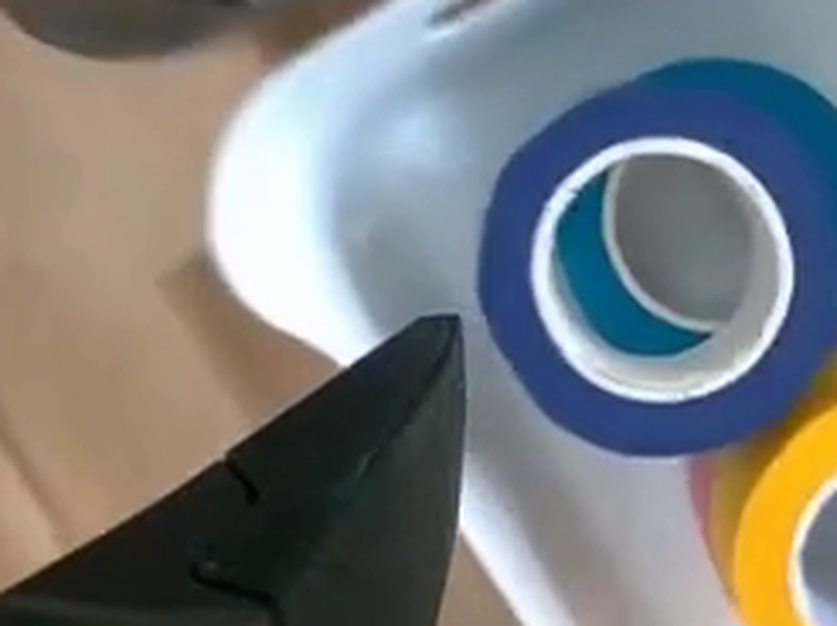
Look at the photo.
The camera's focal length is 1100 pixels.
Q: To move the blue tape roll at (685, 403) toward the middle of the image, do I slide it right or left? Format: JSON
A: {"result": "left"}
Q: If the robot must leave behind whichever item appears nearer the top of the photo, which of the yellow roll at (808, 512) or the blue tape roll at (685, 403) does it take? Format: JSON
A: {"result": "the yellow roll"}
